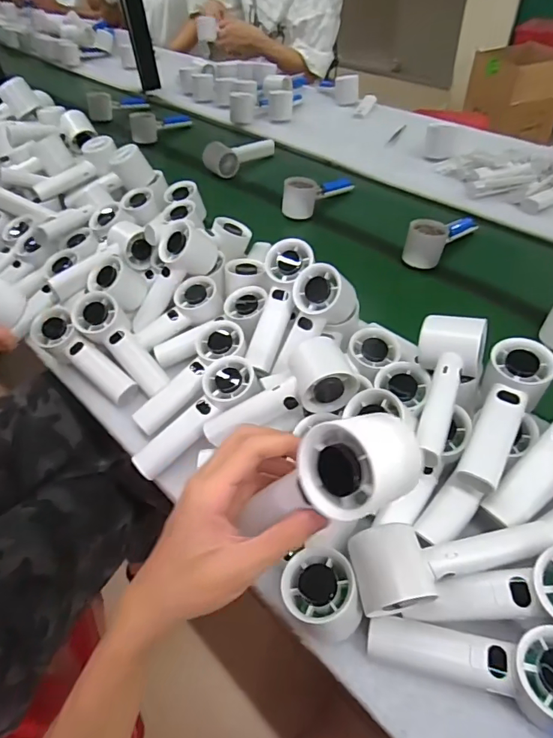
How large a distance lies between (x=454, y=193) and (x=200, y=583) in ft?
2.599

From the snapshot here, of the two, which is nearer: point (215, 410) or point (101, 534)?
point (215, 410)

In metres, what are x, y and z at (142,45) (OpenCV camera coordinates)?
(-0.363, -0.876, 1.249)

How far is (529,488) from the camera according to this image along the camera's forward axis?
1.252 feet

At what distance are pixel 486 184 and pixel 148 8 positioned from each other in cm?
186.9

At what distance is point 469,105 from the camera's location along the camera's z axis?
2.424m

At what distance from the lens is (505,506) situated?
0.383m

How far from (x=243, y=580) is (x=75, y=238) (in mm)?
611

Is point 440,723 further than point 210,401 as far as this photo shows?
No

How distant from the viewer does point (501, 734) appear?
12.97 inches

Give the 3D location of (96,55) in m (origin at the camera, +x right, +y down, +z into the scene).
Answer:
(-0.621, -1.080, 1.587)

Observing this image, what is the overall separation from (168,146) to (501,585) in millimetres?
1131

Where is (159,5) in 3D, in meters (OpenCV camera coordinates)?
(-0.488, -1.519, 1.926)

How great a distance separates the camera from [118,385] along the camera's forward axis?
547mm

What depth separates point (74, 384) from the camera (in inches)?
23.10

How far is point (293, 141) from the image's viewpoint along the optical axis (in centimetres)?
109.5

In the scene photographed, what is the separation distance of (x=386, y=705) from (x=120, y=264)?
0.538 meters

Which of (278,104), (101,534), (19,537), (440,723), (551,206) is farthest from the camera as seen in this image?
(278,104)

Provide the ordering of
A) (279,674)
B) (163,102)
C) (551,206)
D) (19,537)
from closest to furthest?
(19,537), (551,206), (279,674), (163,102)

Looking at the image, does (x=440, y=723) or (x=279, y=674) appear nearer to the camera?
(x=440, y=723)

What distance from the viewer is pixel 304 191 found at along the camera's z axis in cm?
78.9

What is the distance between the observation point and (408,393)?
0.465 metres

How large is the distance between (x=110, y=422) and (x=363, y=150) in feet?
2.816
